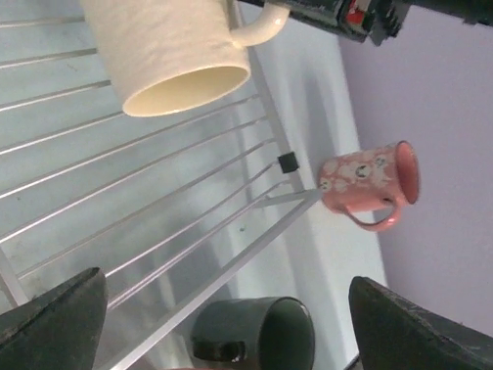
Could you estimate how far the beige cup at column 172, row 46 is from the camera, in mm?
241 mm
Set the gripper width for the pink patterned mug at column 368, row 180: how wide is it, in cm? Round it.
13 cm
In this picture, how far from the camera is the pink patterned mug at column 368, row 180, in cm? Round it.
56 cm
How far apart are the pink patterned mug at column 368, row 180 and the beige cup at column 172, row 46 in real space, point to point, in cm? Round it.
39 cm
